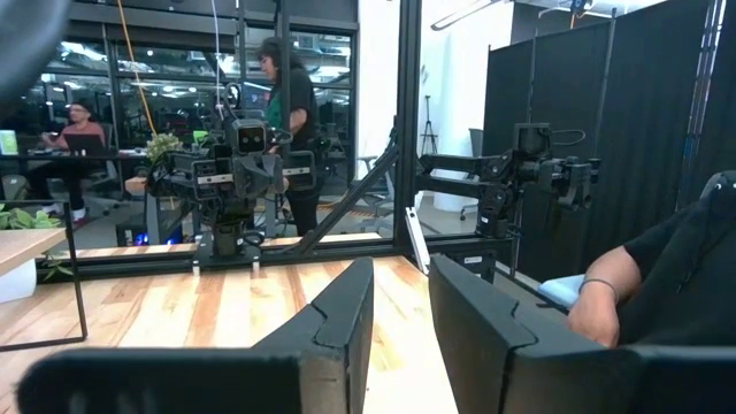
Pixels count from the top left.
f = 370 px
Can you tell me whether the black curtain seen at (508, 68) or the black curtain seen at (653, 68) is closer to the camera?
black curtain seen at (653, 68)
